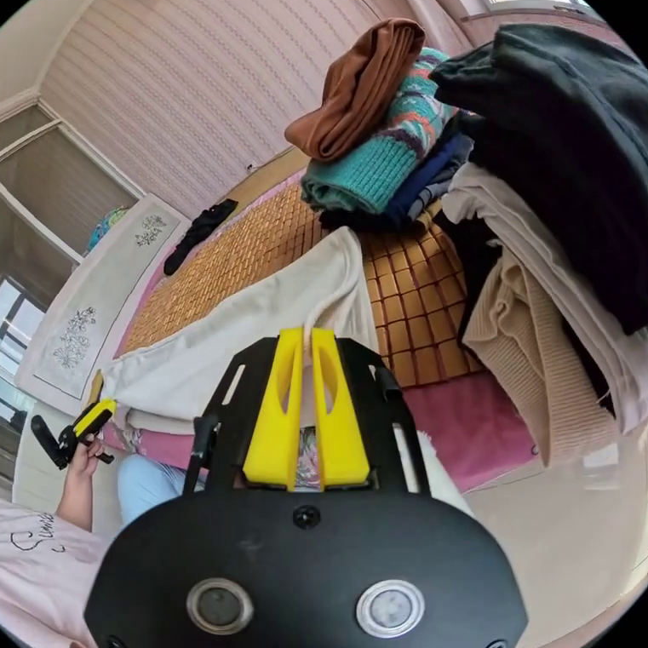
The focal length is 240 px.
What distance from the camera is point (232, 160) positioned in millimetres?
1666

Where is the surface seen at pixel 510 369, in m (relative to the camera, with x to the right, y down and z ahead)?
(0.145, 0.034, 0.152)

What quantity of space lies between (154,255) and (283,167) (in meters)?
1.32

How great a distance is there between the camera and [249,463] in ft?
0.19

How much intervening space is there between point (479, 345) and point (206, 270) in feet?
3.07

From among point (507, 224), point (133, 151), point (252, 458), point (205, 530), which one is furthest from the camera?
point (133, 151)

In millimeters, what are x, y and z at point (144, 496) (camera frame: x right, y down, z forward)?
(-490, 474, 438)

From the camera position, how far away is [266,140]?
5.123 ft

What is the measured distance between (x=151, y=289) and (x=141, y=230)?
0.64m

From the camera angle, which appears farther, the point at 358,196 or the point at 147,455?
the point at 147,455

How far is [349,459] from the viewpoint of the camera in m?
0.06

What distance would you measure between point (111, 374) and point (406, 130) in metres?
1.18

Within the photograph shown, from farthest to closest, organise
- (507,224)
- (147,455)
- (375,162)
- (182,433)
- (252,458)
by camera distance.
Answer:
(147,455), (182,433), (375,162), (507,224), (252,458)

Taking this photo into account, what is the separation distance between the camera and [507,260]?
0.15 metres

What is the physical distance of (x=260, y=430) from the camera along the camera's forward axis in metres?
0.07

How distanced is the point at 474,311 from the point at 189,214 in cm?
257.9

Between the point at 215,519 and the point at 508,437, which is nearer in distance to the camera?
the point at 215,519

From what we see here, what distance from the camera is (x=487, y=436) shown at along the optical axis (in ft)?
0.62

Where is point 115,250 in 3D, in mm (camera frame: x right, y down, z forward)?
(-1586, -577, 1359)

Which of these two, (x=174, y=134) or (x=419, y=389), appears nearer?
(x=419, y=389)

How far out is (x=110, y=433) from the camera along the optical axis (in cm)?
67.5

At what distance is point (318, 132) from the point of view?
10.13 inches

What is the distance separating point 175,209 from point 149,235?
475 mm
